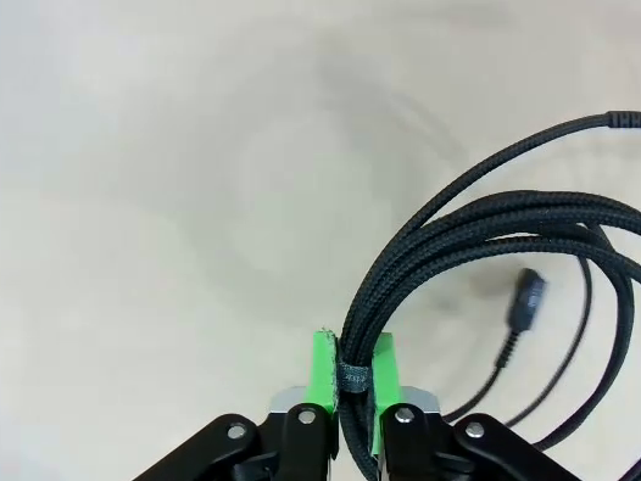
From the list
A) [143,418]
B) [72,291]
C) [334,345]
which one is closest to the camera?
[334,345]

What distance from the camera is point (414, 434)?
0.094 m

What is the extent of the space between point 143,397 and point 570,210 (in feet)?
0.820

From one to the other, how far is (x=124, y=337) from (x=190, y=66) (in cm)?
15.4

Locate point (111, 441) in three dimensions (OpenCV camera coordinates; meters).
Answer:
(-0.145, 0.136, 0.257)

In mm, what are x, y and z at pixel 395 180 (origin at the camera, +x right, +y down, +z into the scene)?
(36, -29, 212)

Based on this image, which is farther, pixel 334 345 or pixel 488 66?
pixel 488 66

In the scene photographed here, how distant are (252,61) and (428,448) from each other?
0.580 ft

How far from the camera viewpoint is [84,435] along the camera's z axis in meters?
0.256

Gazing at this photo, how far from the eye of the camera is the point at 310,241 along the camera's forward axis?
0.722 ft

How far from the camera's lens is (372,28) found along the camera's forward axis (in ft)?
0.623

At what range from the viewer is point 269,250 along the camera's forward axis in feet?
0.725

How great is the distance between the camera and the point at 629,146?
20.6 centimetres

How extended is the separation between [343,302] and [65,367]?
0.182 meters

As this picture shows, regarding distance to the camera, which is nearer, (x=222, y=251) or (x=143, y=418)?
(x=222, y=251)

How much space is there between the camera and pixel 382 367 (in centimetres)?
12.5

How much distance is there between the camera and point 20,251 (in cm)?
21.9
